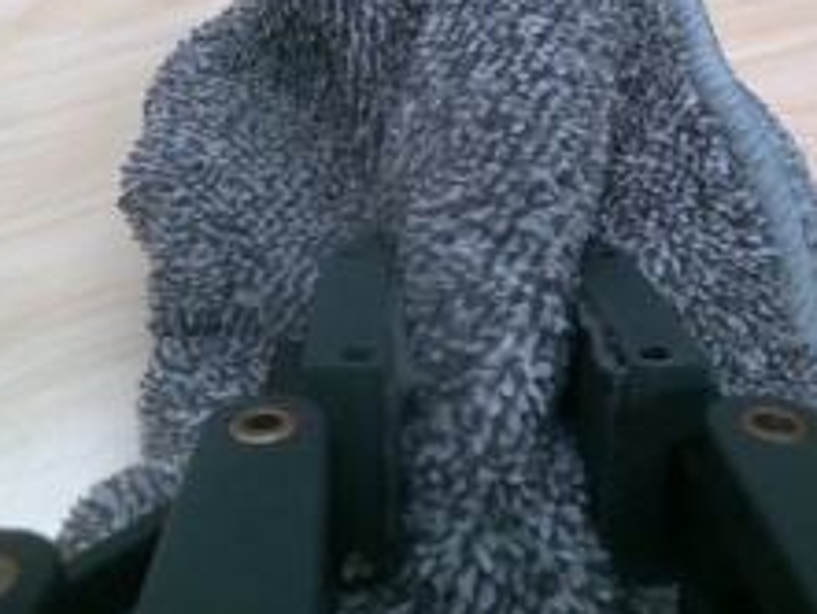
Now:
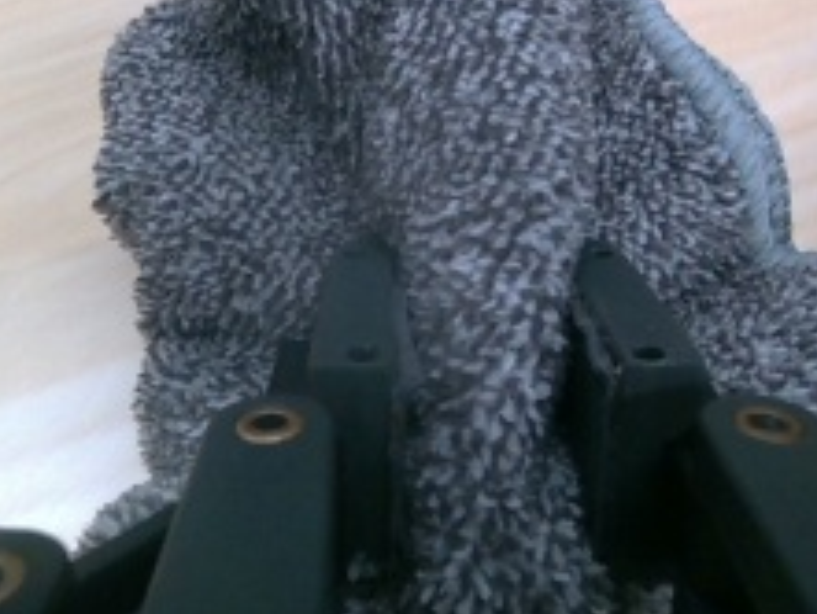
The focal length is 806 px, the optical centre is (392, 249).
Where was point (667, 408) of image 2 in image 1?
on the gripper
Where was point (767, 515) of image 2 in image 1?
on the gripper
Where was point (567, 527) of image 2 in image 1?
moved
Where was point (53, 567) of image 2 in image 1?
on the gripper
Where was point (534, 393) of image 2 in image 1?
moved
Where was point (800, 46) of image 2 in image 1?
out of view
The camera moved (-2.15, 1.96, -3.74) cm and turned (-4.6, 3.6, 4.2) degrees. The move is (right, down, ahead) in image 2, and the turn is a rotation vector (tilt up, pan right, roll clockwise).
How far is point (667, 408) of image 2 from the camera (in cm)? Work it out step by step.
Match in image 1: it moves with the camera, so can't triangulate
Depth ~ 7.1 cm
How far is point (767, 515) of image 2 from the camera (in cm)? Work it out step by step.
Match in image 1: it moves with the camera, so can't triangulate
Depth ~ 5.6 cm
